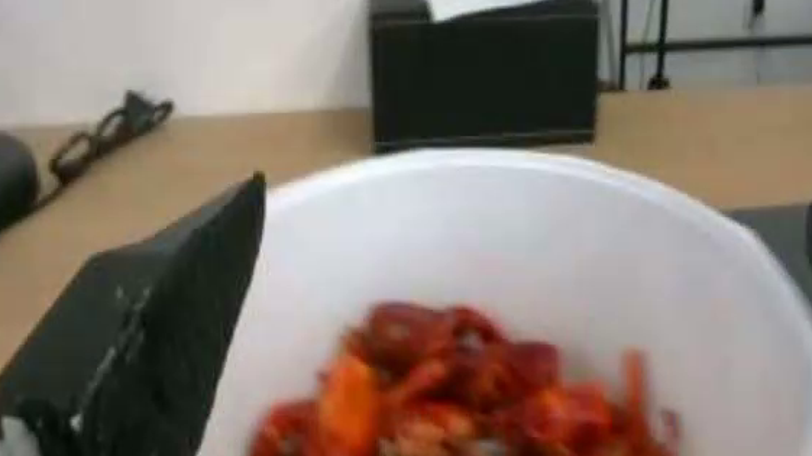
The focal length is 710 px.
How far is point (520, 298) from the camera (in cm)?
33.0
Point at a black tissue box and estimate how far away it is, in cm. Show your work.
Position in the image: (495, 77)
Opposite edges: (371, 67), (597, 67)
Apparent span = 597 - 371 = 226 px
True span ≈ 19.2 cm
Depth = focal length * true span / apparent span = 710 * 19.2 / 226 = 60.3 cm
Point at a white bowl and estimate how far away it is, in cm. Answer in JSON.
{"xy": [592, 258], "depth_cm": 31.6}
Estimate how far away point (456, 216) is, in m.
0.34
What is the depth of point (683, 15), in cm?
303.8
